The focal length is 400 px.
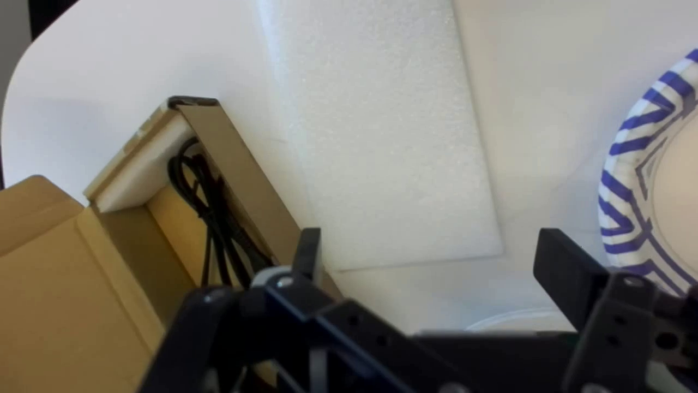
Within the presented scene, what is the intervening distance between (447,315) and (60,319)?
10.75 inches

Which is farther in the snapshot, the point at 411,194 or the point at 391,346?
the point at 411,194

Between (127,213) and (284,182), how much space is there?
14.1cm

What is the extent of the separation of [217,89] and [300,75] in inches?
2.89

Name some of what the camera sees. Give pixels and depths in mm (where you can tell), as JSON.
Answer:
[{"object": "cardboard box", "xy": [240, 168], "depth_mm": 281}, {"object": "looped black cord", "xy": [218, 215]}]

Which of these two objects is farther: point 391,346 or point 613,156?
point 613,156

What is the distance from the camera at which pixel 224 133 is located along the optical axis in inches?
11.31

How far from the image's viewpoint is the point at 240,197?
264 mm

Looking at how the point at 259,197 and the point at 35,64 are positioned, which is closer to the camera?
the point at 259,197

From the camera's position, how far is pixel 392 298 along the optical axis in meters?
0.275

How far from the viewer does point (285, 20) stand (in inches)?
10.54

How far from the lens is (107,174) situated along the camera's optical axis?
0.969ft

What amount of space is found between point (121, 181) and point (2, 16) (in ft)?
5.141

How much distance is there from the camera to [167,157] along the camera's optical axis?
29.4 centimetres

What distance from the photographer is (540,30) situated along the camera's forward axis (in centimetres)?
21.3

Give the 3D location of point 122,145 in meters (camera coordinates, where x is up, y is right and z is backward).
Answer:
(0.047, -0.204, -0.354)

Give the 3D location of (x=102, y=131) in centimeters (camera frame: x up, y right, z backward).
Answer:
(6.0, -22.6, -36.0)

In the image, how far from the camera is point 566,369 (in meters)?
0.075
